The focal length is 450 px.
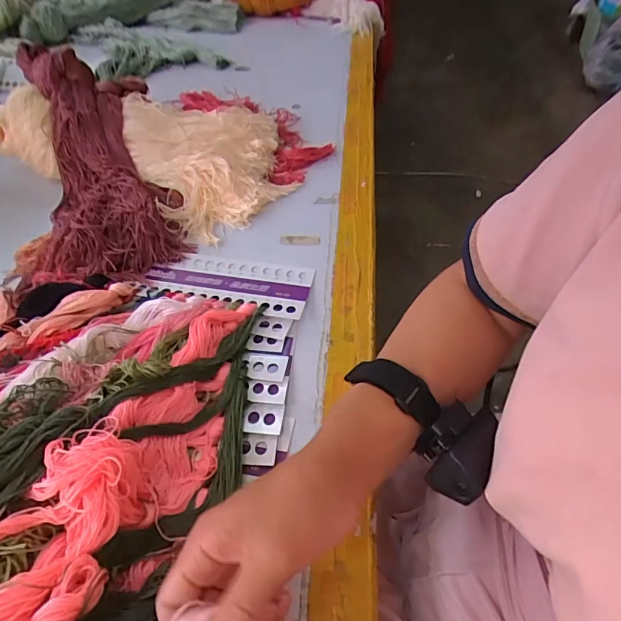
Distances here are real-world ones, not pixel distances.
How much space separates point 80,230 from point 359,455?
0.390m

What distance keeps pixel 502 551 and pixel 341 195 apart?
44.6 cm

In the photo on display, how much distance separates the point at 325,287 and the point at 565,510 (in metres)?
0.317

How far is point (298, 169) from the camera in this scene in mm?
642

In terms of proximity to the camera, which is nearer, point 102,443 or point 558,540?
point 558,540

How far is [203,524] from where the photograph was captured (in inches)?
10.10

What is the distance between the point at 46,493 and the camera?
278 millimetres

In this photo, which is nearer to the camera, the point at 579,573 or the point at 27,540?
the point at 579,573

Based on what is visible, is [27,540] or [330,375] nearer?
[27,540]

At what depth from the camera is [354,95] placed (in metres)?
0.791

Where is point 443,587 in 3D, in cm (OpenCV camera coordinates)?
(9.6, 19.9, 32.4)

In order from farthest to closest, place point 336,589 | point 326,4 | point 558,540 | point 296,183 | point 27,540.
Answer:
point 326,4
point 296,183
point 336,589
point 27,540
point 558,540

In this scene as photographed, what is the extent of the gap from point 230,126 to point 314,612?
2.006 feet

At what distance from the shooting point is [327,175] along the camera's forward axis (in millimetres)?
646

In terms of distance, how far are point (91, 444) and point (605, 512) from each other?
29.2cm

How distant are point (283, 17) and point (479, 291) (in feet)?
4.808

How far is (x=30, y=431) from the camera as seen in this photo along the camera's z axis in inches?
12.04

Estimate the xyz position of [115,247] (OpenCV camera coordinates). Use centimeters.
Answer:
(-21.4, -6.9, 49.4)

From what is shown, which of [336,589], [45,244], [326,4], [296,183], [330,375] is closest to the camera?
[336,589]

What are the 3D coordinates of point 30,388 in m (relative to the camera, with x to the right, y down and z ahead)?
(-0.216, 0.060, 0.346)

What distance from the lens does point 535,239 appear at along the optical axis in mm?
286

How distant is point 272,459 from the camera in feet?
1.168

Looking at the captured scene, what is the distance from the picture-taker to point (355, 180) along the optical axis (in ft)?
2.057
